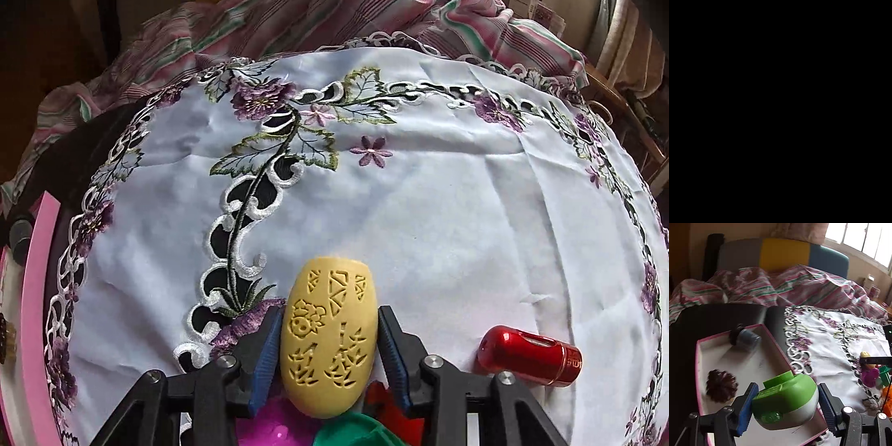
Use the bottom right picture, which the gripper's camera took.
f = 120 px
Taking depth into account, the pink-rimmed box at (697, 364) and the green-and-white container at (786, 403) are 24.3 cm apart.
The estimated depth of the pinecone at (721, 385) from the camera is 18.2 cm.
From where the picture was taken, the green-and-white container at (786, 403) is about 7.1 cm away.
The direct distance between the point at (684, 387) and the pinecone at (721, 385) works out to 12.5 cm.
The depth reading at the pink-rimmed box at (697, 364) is 22.5 cm.
